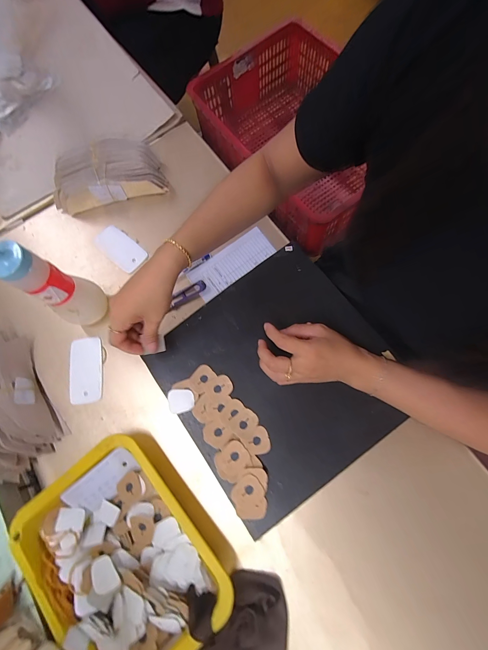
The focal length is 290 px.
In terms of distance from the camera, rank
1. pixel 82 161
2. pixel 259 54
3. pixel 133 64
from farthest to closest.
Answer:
pixel 259 54 → pixel 133 64 → pixel 82 161

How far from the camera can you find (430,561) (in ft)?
1.218

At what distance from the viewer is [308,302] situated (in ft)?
1.456

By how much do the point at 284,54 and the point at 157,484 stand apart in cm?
122.4

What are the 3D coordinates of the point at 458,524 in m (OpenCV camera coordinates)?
(0.281, 0.261, 0.381)

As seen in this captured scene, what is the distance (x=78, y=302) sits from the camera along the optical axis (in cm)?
42.0

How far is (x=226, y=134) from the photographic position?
0.778m

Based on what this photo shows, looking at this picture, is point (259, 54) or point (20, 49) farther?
point (259, 54)

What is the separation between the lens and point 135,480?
39.9cm

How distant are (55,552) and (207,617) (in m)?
0.212

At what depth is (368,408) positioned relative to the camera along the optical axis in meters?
0.400

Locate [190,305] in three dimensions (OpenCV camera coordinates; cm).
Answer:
(-8.9, -3.1, 47.7)

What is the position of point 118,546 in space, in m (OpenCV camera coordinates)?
(-0.163, 0.288, 0.375)

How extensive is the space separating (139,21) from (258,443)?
3.370ft

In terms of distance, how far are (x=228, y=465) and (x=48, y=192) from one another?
0.588m

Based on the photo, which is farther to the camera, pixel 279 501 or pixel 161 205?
pixel 161 205

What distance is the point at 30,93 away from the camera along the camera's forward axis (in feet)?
1.926

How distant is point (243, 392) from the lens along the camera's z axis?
0.413 m

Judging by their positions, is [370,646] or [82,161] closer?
[370,646]

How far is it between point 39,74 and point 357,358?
2.779 feet

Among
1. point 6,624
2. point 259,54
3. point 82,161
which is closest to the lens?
point 6,624

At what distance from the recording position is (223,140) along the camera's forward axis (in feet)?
2.727

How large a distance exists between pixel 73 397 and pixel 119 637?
0.986 feet
